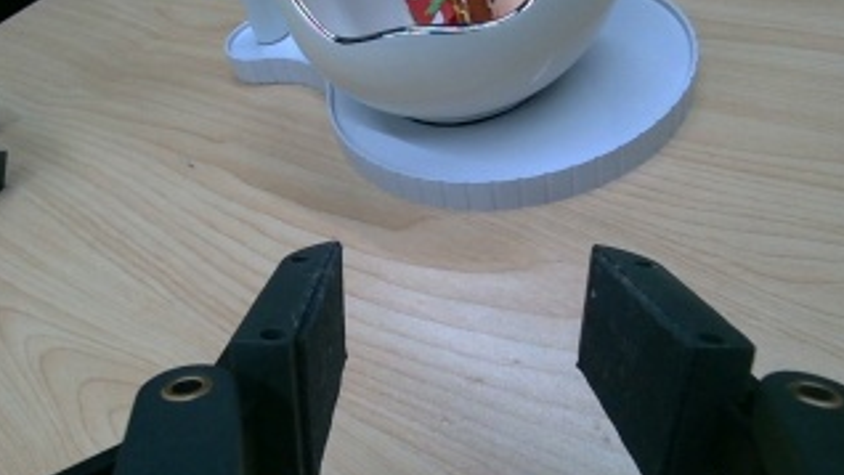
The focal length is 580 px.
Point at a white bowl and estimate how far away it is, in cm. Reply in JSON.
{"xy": [428, 72], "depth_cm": 19.8}
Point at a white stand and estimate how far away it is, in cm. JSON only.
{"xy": [524, 157], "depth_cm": 22.4}
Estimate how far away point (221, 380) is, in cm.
7.1
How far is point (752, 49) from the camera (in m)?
0.258
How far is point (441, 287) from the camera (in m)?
0.211
